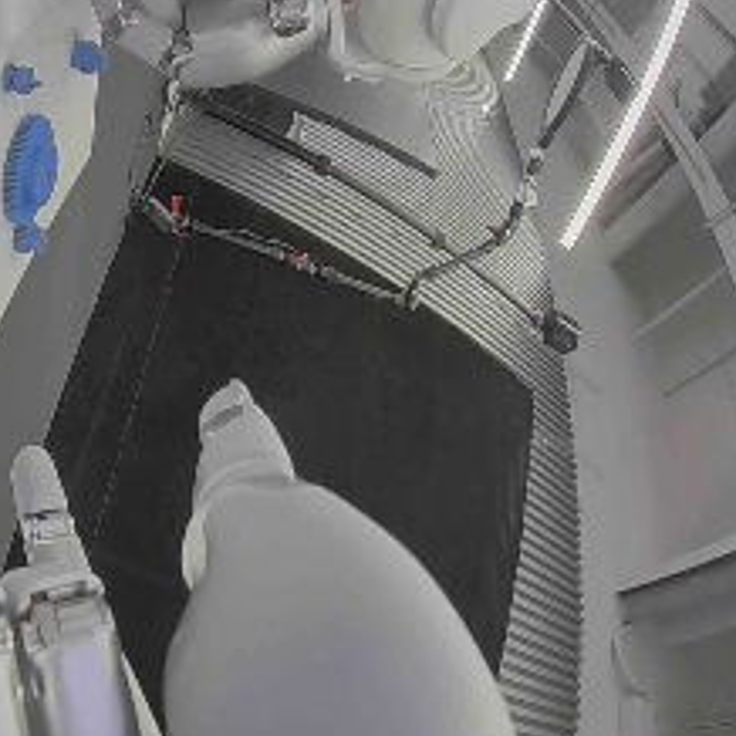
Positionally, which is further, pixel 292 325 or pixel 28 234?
pixel 292 325

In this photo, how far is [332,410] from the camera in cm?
112.6

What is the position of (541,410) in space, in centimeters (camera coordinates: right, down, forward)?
(65.7, 9.8, 173.3)

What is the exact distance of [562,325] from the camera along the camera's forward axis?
1234mm

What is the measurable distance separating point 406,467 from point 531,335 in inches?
35.42

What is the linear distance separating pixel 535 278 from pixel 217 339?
1946mm

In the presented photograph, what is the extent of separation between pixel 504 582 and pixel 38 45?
53.87 inches

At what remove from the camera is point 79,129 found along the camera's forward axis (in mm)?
335

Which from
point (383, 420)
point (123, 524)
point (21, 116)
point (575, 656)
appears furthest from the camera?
point (575, 656)

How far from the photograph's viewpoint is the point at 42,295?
1.164 ft

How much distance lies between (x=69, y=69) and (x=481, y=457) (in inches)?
49.71

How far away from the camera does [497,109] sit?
370.1cm

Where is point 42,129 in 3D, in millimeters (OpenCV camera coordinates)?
(-193, -139, 237)

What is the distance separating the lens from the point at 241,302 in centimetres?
110.0

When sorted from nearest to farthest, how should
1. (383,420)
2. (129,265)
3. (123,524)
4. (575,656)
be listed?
1. (123,524)
2. (129,265)
3. (383,420)
4. (575,656)

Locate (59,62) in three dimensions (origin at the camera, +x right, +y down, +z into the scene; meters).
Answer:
(-0.190, -0.187, 0.252)

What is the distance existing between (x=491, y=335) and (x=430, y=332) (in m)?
0.349

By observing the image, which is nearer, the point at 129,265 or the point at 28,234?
the point at 28,234

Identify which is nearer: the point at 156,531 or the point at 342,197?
the point at 156,531

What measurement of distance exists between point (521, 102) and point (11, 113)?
14.642 feet

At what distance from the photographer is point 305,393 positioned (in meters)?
1.103

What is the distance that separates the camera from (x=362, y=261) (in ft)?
4.232

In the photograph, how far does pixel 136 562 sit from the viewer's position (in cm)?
76.8
